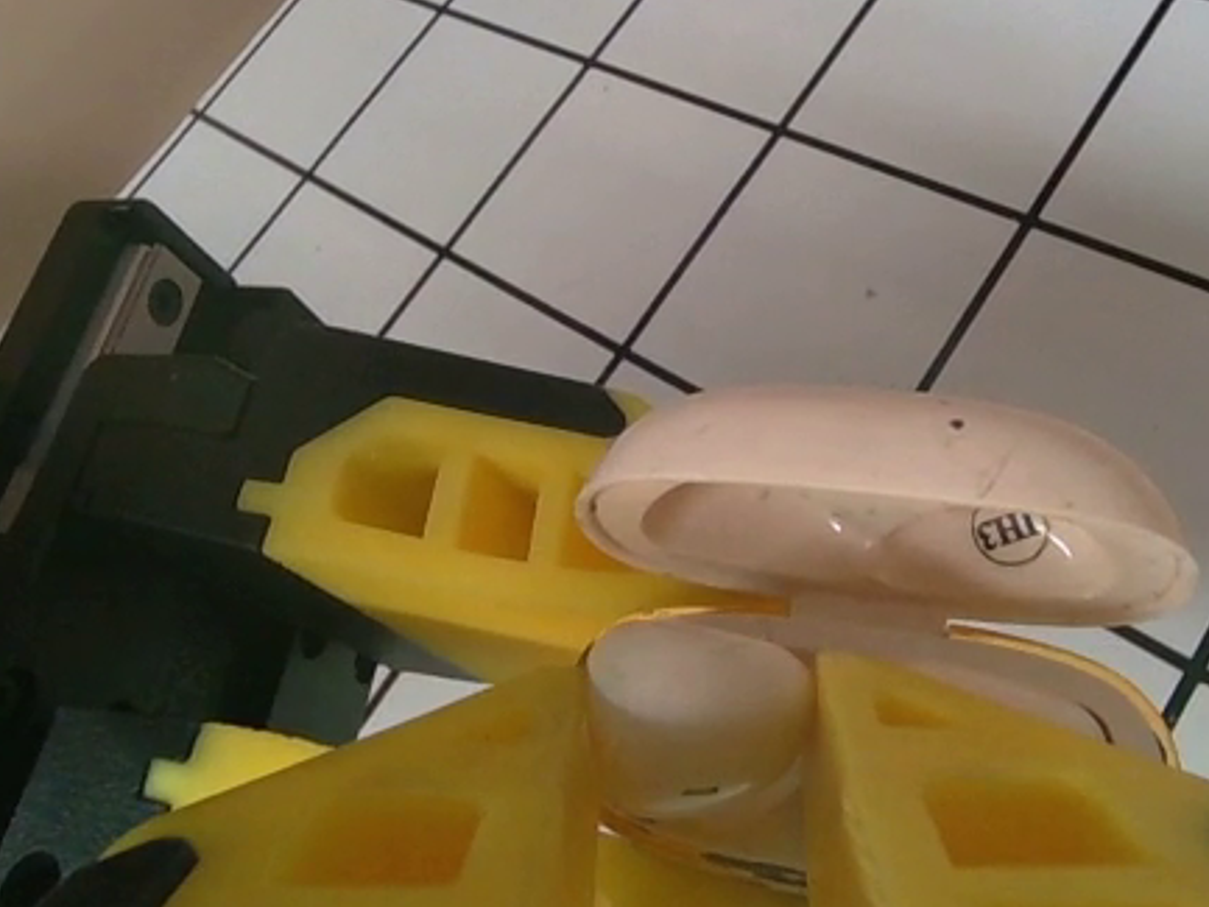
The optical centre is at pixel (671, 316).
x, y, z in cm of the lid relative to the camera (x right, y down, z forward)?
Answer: 2.5, 1.7, 9.7
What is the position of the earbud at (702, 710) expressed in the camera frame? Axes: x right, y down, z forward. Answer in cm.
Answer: 0.2, 3.0, 8.3
